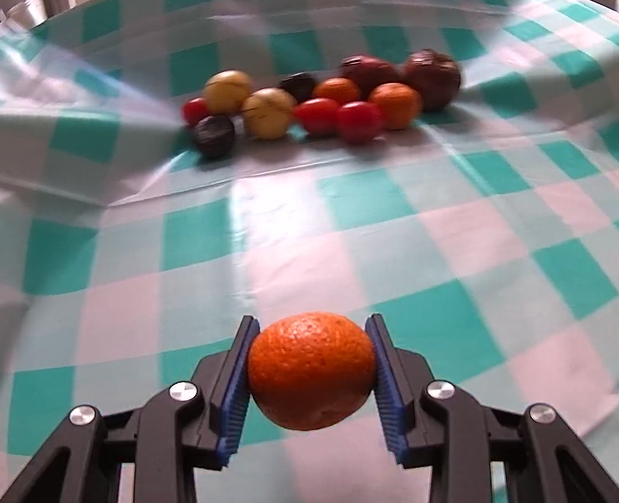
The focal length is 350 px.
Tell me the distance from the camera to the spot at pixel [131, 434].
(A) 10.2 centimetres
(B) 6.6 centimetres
B
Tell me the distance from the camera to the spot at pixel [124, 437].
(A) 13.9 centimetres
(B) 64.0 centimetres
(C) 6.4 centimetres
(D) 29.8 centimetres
C
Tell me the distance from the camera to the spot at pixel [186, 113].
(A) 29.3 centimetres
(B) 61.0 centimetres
A
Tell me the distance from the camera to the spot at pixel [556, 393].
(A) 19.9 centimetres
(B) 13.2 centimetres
B
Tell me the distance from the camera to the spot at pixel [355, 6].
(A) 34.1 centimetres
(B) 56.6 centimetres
A
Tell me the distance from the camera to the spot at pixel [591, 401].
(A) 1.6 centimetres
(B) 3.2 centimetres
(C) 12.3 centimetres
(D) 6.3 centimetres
C
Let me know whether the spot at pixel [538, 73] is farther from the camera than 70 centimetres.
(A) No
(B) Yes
A
